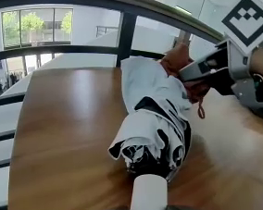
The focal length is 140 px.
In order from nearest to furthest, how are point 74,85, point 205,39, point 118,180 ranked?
point 118,180 → point 74,85 → point 205,39

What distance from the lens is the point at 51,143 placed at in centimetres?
17.0

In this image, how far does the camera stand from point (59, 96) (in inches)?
11.27

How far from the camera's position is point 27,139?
0.558ft

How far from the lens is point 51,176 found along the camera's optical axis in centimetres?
12.9

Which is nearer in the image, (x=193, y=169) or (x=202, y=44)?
(x=193, y=169)

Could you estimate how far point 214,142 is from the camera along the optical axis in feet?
0.75

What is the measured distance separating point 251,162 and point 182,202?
0.19m

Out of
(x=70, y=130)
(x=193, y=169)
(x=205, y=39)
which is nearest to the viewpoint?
(x=193, y=169)

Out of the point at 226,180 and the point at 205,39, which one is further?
the point at 205,39

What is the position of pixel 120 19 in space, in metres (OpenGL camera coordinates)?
(-0.049, 0.360, -0.573)

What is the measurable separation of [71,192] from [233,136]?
32.4 centimetres

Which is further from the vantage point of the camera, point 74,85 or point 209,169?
point 74,85

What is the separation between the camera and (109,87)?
36.4 centimetres

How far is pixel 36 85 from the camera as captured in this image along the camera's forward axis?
0.33 metres

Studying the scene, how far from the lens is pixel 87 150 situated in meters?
0.17

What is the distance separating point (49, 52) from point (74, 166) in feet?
1.68

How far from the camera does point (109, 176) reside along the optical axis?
14.1cm

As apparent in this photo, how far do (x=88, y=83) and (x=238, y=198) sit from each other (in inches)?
15.39

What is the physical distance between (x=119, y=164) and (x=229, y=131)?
273 millimetres

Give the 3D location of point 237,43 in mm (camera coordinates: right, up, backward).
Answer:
(138, 91, -159)

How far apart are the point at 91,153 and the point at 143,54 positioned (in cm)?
62.7

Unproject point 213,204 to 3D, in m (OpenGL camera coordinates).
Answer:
(0.096, -0.113, -0.120)
